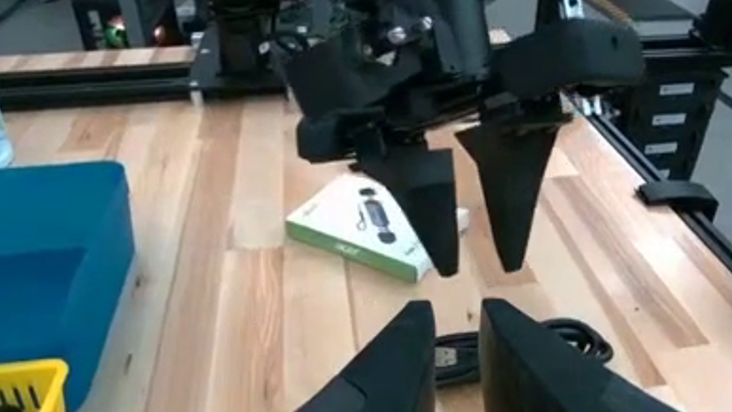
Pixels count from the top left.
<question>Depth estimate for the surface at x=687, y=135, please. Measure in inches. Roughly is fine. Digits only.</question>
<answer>32</answer>
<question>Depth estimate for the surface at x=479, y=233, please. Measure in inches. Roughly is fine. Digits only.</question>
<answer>19</answer>
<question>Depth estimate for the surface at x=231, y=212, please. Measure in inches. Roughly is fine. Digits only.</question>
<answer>21</answer>
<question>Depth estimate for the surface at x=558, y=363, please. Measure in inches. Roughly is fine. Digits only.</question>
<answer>3</answer>
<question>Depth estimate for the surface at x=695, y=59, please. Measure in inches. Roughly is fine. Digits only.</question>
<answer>30</answer>
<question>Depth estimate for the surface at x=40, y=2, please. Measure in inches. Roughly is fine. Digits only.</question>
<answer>151</answer>
